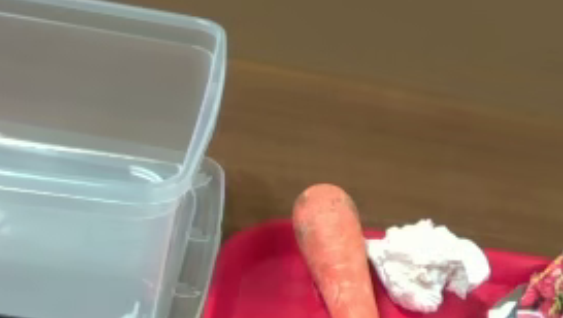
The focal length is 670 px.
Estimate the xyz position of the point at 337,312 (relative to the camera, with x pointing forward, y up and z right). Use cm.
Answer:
(32.4, -7.5, 2.8)

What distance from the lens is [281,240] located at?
0.385m

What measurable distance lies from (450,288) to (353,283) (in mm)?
55

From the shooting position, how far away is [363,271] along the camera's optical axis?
0.339m

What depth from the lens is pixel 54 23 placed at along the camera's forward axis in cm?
39.1

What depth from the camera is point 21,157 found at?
425mm

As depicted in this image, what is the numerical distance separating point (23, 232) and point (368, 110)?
12.06 inches

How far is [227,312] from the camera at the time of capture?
33.5 centimetres

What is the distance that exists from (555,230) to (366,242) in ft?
0.585

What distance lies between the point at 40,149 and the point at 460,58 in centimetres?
37.3

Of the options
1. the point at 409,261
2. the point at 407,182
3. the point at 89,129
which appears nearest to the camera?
the point at 409,261

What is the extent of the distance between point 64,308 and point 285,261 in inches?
4.66

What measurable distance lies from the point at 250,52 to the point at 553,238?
315mm

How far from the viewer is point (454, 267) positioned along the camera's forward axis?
1.112 ft

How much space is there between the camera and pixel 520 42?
59.9cm

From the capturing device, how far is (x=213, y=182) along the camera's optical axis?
42.8 cm

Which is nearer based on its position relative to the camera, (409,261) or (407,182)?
(409,261)

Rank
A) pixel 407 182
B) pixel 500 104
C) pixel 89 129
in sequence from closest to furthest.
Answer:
pixel 89 129
pixel 407 182
pixel 500 104

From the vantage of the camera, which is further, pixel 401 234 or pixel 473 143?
pixel 473 143

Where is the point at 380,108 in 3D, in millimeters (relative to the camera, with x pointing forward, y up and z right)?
(583, 44, 88)

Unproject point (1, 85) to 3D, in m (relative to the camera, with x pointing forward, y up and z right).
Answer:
(0.419, 0.044, -0.168)

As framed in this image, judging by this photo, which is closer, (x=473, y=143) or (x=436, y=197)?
(x=436, y=197)

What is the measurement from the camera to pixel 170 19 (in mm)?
386
